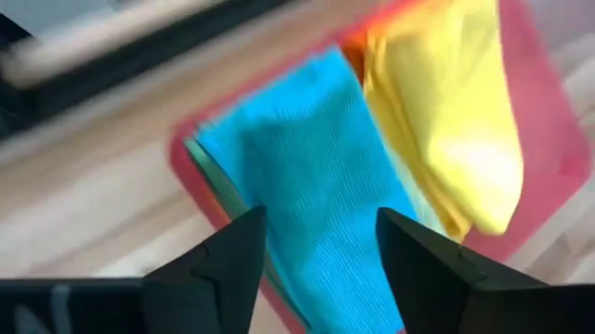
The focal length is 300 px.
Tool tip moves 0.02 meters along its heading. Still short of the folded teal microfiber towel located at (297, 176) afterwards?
yes

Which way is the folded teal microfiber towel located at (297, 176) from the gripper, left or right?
The side of the gripper that the folded teal microfiber towel located at (297, 176) is on is the left.

